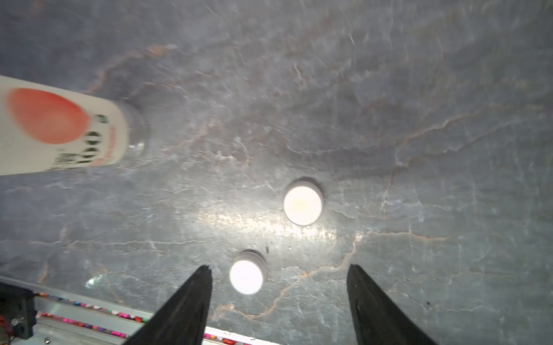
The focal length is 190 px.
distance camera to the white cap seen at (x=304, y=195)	18.5 centimetres
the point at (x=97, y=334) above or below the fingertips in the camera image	below
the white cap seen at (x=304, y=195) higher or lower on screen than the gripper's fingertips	higher
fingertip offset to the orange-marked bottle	left 15.9 centimetres / up 4.8 centimetres / forward 7.5 centimetres
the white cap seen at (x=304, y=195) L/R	right
